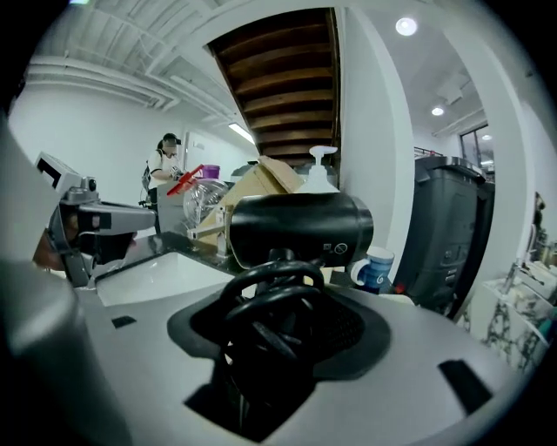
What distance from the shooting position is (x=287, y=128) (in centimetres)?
178.3

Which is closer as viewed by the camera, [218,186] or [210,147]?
[218,186]

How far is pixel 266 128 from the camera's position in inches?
71.02

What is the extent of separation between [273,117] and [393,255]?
2.143 meters

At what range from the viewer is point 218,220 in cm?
37.6

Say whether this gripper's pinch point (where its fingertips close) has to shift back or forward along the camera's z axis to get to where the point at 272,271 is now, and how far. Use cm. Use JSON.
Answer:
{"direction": "back", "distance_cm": 3.8}

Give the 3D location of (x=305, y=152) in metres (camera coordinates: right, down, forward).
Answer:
(0.434, -1.176, 2.084)

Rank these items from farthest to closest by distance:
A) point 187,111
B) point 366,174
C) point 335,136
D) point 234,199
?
point 187,111 > point 335,136 > point 366,174 > point 234,199

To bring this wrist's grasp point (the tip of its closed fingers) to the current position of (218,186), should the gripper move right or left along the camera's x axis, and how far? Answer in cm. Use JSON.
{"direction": "left", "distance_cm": 26.6}

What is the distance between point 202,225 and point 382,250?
60.3cm

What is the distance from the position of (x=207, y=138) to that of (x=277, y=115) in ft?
6.278

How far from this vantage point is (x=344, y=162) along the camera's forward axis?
1.665m

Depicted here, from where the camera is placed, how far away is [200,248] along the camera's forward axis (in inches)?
17.79

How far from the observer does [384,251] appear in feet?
0.826

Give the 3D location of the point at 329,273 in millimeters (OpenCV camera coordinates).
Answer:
(108, 116, 264)

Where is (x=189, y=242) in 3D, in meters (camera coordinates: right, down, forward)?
(-0.388, 0.095, 0.495)

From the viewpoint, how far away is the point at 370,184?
0.707 metres

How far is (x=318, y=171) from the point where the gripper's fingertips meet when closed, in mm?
228

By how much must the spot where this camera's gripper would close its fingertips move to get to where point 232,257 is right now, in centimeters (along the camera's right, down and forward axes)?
(-14.5, 6.7, 29.8)

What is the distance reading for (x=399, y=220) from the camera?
1.438ft

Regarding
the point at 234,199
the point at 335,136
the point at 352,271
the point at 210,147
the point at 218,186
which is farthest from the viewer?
the point at 210,147

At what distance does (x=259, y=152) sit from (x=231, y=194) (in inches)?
87.44

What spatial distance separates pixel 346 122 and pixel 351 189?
94.8 centimetres

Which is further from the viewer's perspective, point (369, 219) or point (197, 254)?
point (197, 254)

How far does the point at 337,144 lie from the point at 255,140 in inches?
55.59

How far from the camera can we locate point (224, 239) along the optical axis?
383 mm

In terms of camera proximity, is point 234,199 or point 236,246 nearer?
point 236,246
